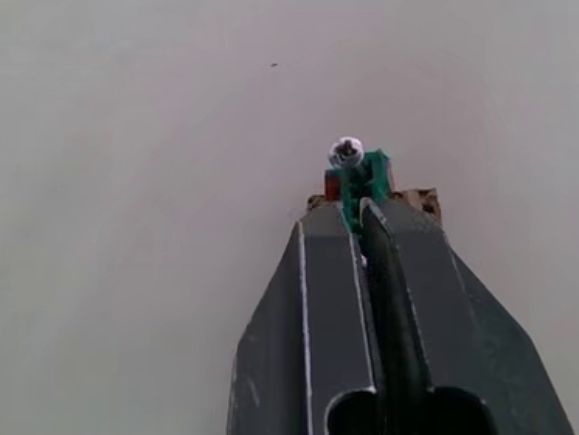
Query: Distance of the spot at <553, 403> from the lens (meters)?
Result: 0.061m
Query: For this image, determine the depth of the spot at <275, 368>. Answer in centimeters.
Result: 6.3cm
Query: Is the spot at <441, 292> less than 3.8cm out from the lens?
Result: no
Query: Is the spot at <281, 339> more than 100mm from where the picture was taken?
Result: no
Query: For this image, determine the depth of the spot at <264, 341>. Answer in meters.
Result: 0.066m
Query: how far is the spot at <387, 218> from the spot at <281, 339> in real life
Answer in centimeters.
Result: 2.5cm
